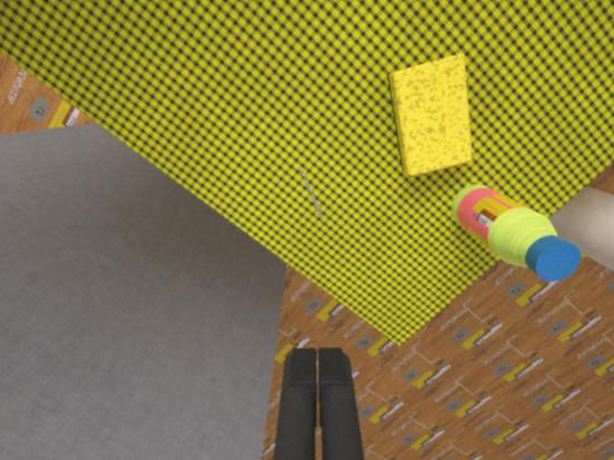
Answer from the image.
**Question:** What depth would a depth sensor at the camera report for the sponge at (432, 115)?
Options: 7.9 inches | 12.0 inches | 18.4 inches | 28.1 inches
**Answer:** 12.0 inches

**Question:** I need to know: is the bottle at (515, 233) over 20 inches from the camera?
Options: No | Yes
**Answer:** No

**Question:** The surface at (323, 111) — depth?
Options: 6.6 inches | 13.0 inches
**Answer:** 13.0 inches

